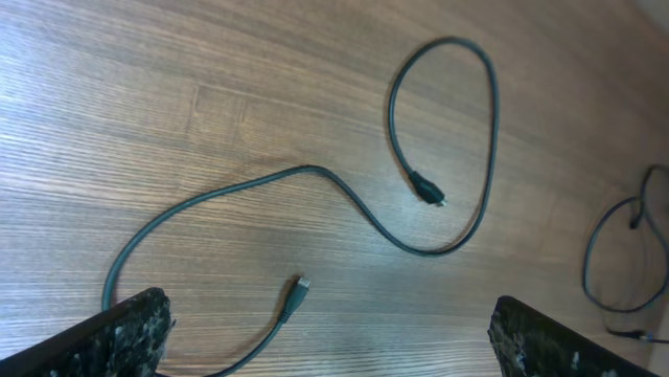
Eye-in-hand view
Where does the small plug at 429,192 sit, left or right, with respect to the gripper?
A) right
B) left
A)
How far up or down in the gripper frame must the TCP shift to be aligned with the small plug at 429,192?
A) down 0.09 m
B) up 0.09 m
A)
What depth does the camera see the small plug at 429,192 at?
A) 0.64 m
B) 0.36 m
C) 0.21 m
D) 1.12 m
B)
